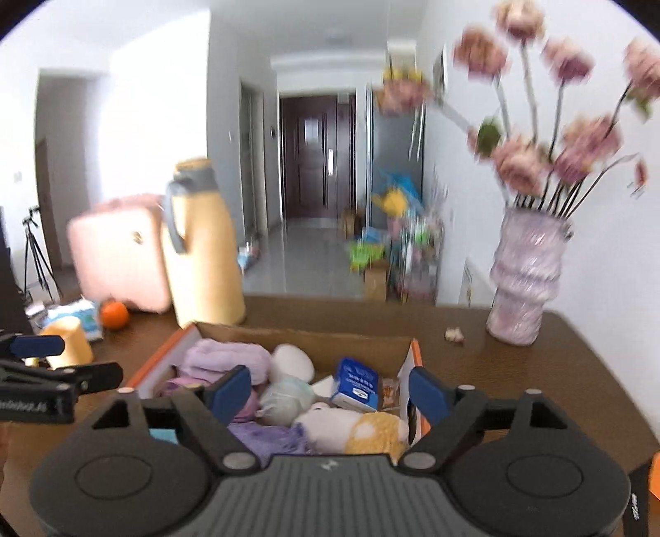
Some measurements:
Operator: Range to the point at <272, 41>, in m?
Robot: 2.83
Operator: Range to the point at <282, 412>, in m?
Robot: 0.31
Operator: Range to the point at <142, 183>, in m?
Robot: 2.58
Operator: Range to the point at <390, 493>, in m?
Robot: 0.05
